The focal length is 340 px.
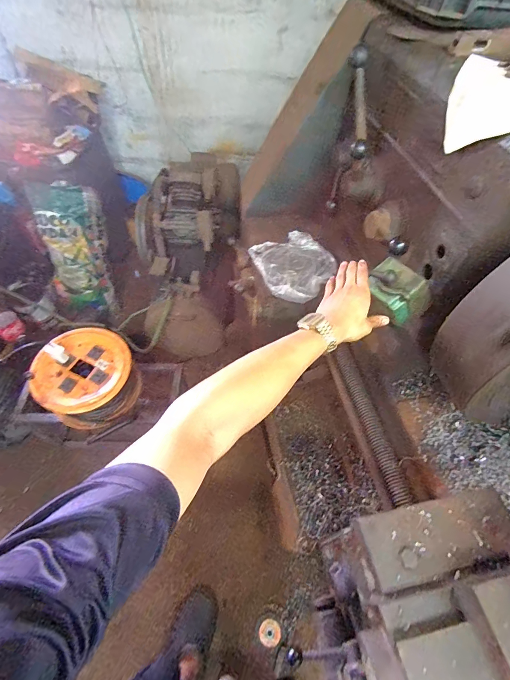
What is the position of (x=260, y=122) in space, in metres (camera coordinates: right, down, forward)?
(0.028, -1.067, 1.658)

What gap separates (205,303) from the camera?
127.0 cm

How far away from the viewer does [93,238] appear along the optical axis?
1521 millimetres

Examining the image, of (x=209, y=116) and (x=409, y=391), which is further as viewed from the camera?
(x=209, y=116)

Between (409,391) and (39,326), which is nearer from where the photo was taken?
(409,391)

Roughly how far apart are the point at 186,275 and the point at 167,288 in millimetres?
78

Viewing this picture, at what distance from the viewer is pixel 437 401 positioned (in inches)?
30.29

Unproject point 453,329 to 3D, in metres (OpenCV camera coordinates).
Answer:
(0.275, -0.015, 0.469)

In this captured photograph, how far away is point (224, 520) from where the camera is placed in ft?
4.128

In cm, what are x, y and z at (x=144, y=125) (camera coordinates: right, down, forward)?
(-53.6, -104.0, 164.1)

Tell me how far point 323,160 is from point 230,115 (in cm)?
99.8

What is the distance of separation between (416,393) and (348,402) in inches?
6.10

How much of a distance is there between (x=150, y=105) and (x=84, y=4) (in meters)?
0.379

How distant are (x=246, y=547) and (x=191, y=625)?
0.894ft

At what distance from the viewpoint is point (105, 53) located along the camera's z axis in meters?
1.422

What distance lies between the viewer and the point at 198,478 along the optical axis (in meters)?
0.286

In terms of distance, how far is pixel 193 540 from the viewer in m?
1.225

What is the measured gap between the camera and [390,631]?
1.377ft

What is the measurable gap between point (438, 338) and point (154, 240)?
0.952 metres

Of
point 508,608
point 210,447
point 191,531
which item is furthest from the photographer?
point 191,531

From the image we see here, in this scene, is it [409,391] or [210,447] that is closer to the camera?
[210,447]

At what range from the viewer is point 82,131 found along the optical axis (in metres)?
1.464

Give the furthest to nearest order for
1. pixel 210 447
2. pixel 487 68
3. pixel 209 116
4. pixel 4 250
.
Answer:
pixel 209 116 → pixel 4 250 → pixel 487 68 → pixel 210 447
